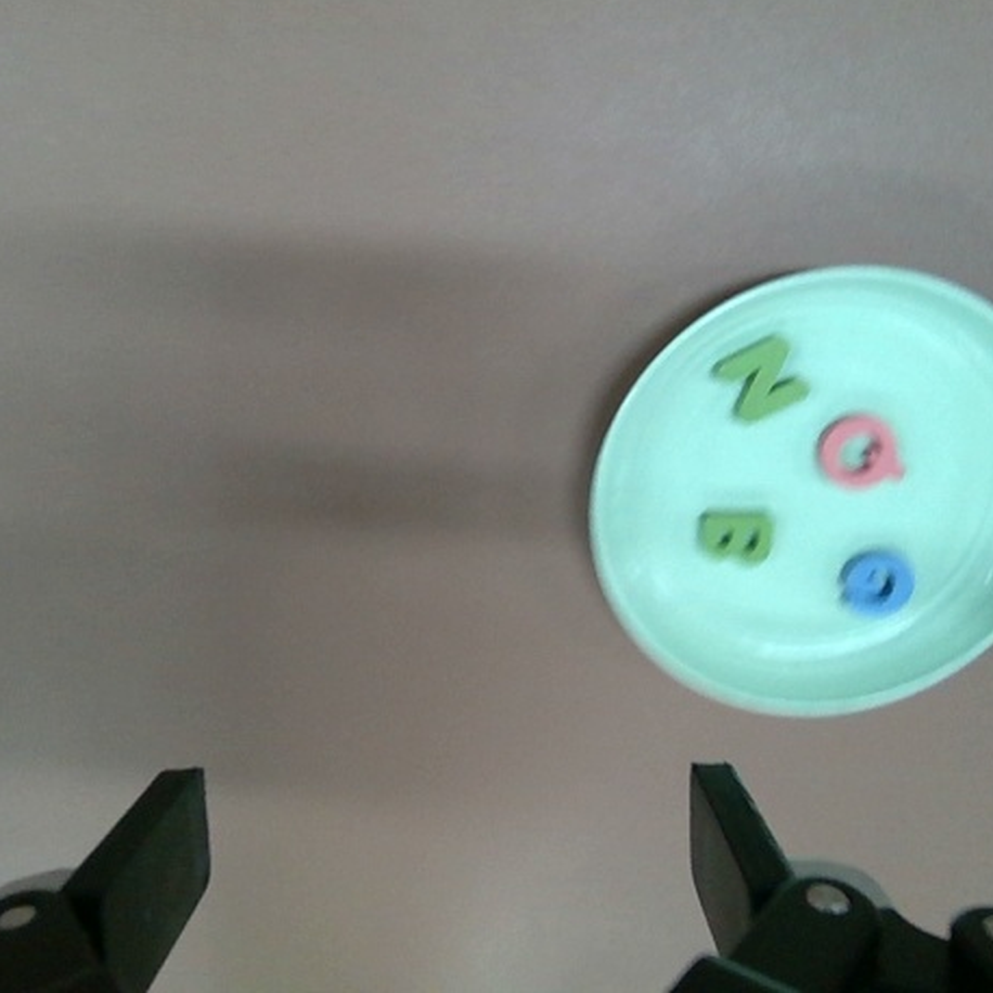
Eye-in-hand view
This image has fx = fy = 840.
the mint green plate seen at (x=751, y=623) offset from gripper (L/R):
Right 12.7 cm
fingertip advance needed to reach the mint green plate seen at (x=751, y=623):
21.9 cm
